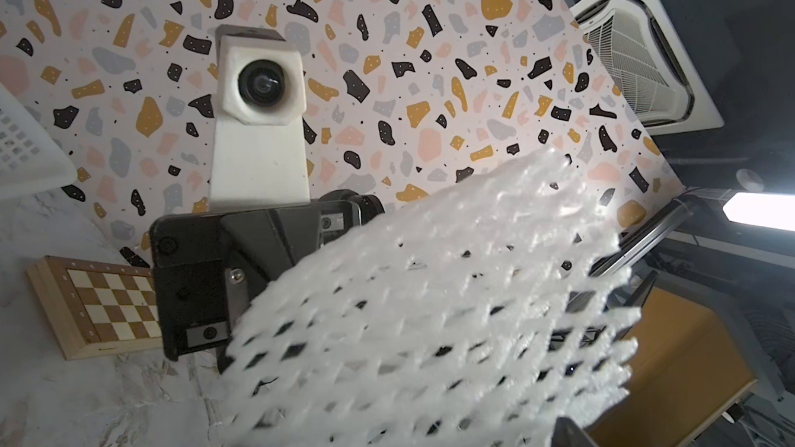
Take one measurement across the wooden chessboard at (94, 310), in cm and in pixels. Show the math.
True span ≈ 12.3 cm
Edges: (88, 262), (100, 355)
Span in the image = sqrt((100 - 88)^2 + (355 - 262)^2) = 94 px
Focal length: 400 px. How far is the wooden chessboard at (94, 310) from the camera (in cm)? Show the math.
Distance from the camera = focal length * true span / span in the image = 400 * 12.3 / 94 = 52.3 cm
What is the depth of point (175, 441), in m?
0.506
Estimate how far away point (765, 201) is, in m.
0.639
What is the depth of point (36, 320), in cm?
44.6
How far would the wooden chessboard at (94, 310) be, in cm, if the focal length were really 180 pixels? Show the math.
Distance from the camera = focal length * true span / span in the image = 180 * 12.3 / 94 = 23.6 cm
